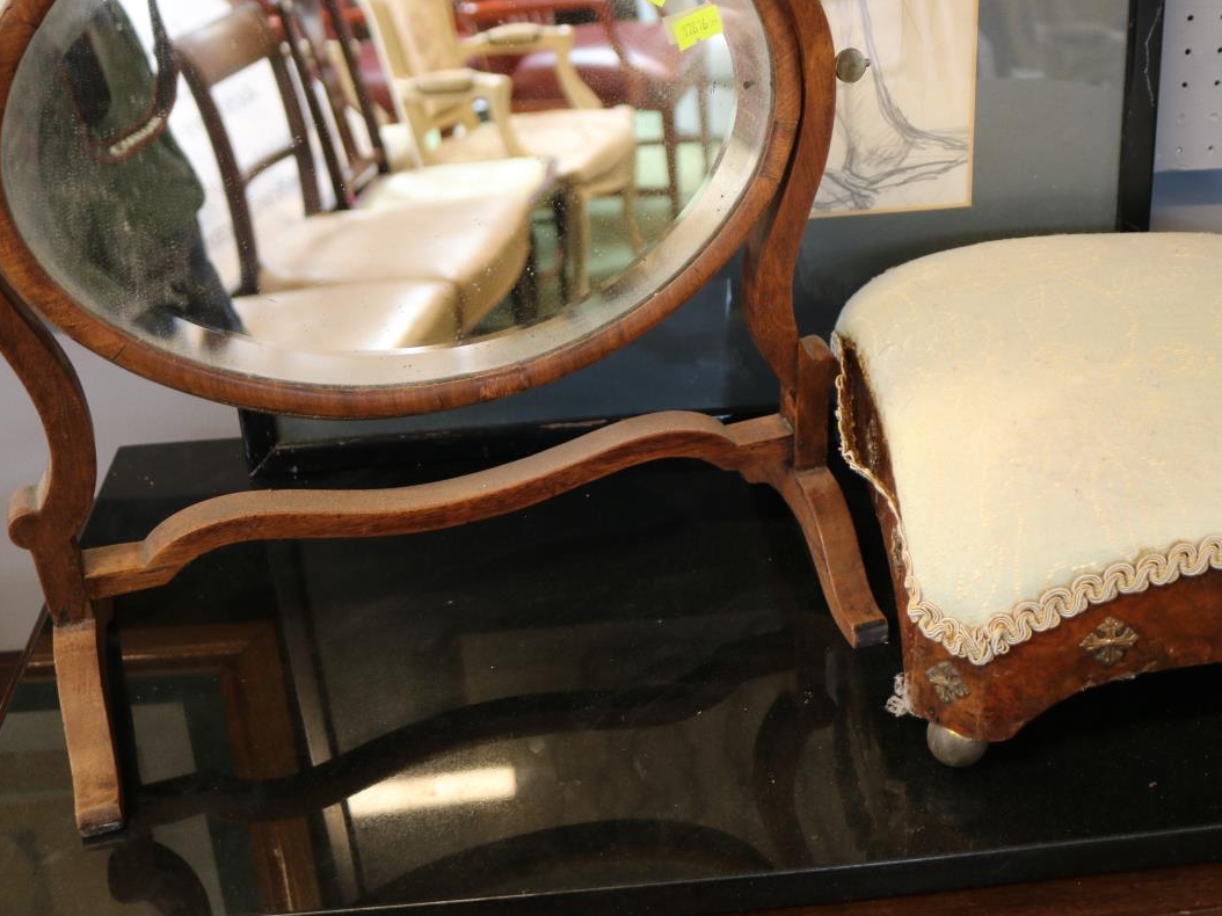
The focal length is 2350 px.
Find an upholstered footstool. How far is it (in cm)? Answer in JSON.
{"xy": [1191, 473], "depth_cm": 102.3}
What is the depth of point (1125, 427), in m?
1.042
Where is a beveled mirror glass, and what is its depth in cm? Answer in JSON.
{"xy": [384, 114], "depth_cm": 108.9}
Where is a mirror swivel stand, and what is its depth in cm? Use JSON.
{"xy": [411, 506], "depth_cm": 113.1}
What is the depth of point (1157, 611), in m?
1.037
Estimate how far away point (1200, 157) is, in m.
1.322
